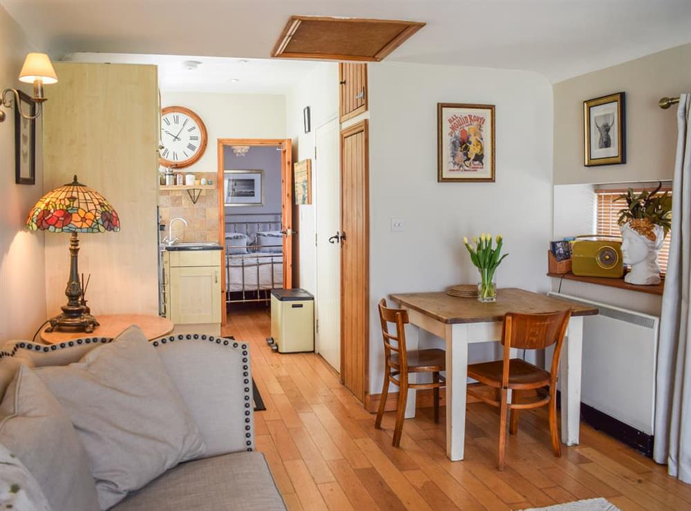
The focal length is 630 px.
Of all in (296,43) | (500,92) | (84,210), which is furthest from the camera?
(500,92)

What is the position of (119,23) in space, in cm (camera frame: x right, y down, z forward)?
(-114, -117, 319)

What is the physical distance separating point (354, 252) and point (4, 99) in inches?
94.1

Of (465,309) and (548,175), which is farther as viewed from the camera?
(548,175)

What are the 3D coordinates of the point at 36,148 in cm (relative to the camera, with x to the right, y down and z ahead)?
(-163, -57, 334)

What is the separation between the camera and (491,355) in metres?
4.50

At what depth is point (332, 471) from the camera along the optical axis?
3293mm

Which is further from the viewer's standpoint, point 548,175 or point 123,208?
point 548,175

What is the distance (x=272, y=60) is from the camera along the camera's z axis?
18.1 ft

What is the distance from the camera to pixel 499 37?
3.50 metres

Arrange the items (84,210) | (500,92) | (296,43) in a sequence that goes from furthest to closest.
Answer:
(500,92), (296,43), (84,210)

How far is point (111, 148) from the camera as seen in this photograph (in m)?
3.54

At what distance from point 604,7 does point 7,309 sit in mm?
3077

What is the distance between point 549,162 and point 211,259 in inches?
140

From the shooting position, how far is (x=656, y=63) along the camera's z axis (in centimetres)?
357

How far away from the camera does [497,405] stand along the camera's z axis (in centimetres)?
336

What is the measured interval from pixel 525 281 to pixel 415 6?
89.6 inches

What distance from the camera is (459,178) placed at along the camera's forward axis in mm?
4293

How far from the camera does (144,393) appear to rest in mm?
2020

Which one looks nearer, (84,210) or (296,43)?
(84,210)

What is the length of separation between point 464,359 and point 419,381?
0.97 metres

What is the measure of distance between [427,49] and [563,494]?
254 cm

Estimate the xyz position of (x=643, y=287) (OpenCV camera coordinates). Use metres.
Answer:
(1.71, 0.18, 3.63)
